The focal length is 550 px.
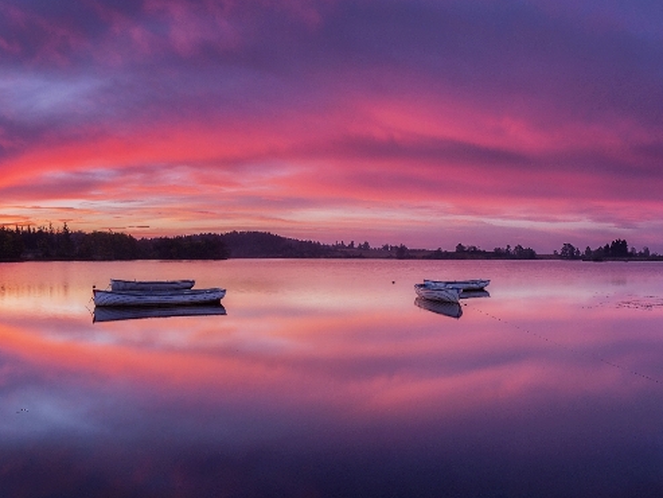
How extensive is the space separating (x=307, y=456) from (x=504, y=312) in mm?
28544

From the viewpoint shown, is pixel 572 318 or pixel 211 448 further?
pixel 572 318

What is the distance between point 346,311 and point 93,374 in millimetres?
19961

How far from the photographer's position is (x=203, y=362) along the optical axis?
17.4 meters

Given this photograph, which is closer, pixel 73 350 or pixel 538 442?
pixel 538 442

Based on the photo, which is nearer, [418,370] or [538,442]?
[538,442]

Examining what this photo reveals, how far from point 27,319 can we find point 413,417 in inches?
921

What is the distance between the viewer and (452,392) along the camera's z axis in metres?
14.3

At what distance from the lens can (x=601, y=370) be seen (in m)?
17.9

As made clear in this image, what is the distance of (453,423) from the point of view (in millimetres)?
11544

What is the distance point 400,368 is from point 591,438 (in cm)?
673

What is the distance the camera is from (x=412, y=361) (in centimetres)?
1826

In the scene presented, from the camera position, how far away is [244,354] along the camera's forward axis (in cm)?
1892

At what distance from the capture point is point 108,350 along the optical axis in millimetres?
19338

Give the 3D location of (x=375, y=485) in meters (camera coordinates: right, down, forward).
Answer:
(0.66, 3.56, 8.28)

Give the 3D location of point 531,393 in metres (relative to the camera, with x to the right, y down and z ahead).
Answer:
(5.13, 3.74, 14.48)

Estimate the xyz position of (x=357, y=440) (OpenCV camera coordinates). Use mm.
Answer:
(467, 3586, 10252)

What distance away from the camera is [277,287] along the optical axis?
2190 inches

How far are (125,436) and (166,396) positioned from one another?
3063 mm

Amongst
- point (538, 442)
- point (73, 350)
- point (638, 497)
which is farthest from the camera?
point (73, 350)

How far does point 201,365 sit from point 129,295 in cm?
1753

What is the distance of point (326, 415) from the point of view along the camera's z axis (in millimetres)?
11917

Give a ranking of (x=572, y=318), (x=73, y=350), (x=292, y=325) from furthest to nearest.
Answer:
(x=572, y=318) → (x=292, y=325) → (x=73, y=350)
